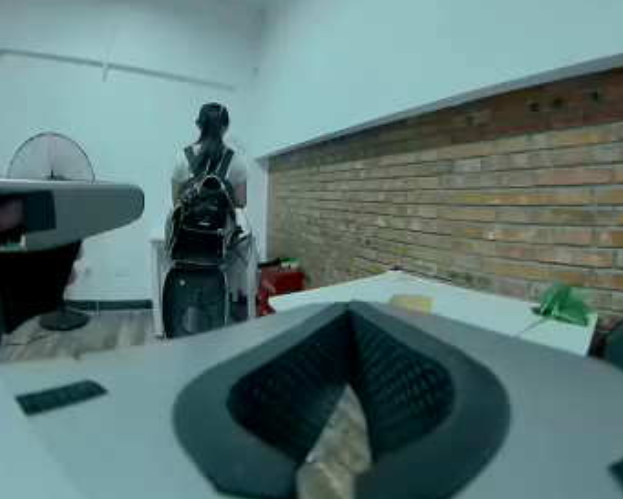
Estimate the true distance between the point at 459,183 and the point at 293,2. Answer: about 2.03 m
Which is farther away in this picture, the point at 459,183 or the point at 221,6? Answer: the point at 221,6
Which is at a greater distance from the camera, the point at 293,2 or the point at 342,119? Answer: the point at 293,2
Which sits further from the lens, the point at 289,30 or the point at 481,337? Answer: the point at 289,30
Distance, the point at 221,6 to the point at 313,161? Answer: about 2.01 m
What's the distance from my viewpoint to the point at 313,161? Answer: about 1.80 m
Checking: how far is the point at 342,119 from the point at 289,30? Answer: about 1.21 m
